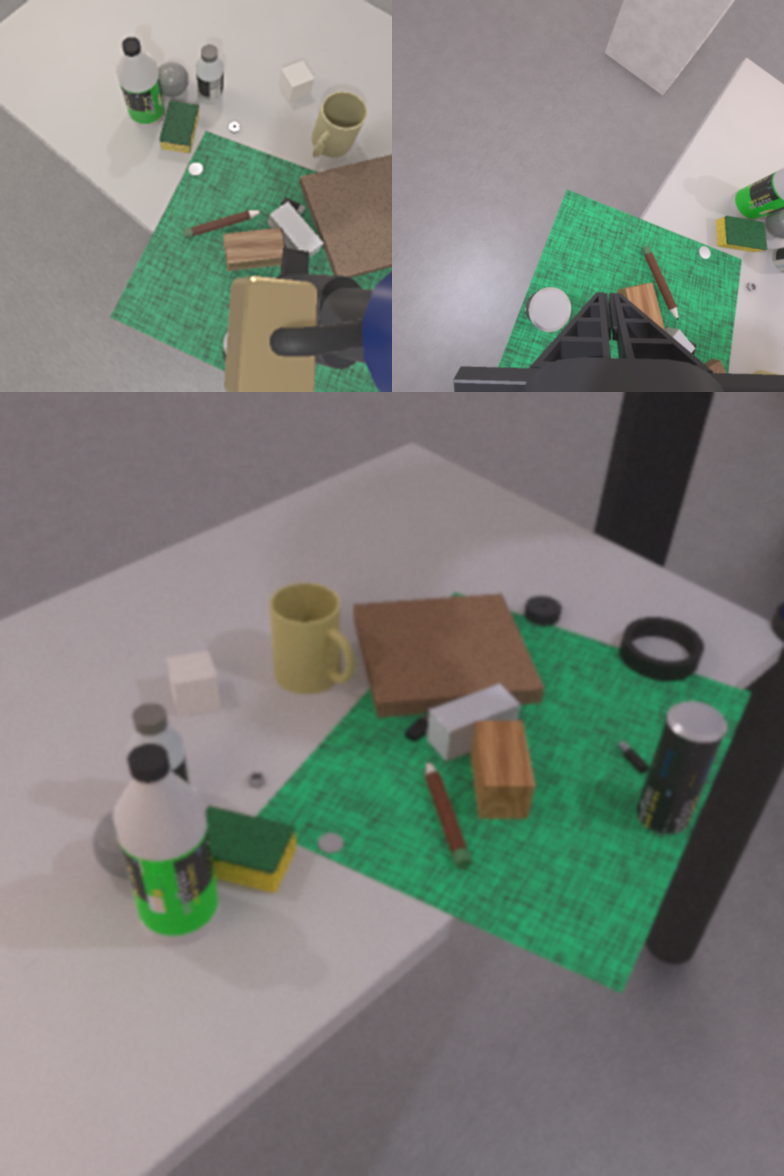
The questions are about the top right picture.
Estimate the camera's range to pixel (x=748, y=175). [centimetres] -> 69.2 cm
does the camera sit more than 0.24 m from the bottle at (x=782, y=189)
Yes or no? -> yes
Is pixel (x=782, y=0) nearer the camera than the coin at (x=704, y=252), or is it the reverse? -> the coin at (x=704, y=252)
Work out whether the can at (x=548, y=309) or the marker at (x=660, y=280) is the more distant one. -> the marker
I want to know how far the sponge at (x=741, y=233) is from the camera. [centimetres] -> 59.5 cm
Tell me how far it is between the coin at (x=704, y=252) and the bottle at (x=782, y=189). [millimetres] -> 177 mm
